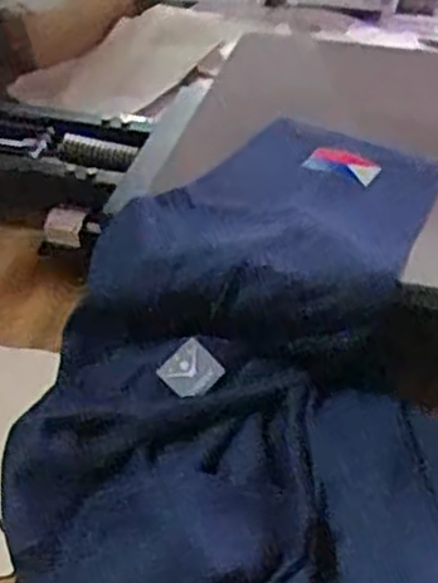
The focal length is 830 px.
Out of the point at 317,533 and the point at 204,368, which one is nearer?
the point at 317,533

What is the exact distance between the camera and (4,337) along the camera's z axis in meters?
0.800

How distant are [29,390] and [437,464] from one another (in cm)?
36.0

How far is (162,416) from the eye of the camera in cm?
65.2

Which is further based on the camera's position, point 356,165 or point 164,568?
point 356,165

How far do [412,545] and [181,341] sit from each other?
24.4 centimetres

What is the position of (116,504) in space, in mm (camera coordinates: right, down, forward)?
(-75, 155, 597)

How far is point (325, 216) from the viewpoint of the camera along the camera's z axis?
69.5 centimetres

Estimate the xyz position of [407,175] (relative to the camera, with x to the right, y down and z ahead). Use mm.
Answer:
(168, -102, 755)

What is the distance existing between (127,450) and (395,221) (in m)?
0.289

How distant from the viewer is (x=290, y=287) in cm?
65.4

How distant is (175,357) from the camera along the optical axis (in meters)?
0.688

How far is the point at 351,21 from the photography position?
1207 millimetres

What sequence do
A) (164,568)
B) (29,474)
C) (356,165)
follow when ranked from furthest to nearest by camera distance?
(356,165), (29,474), (164,568)

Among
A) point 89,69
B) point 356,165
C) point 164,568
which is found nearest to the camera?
point 164,568

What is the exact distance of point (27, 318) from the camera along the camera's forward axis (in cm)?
80.3

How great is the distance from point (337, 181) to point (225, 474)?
274mm

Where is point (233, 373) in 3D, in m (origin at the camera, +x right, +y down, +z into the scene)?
(0.012, 0.068, 0.684)

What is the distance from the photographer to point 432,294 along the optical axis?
65.0 centimetres

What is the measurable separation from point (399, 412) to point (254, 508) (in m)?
0.162

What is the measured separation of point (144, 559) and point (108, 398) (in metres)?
0.141

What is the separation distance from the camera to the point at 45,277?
2.729 ft

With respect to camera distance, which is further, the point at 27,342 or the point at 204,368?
the point at 27,342
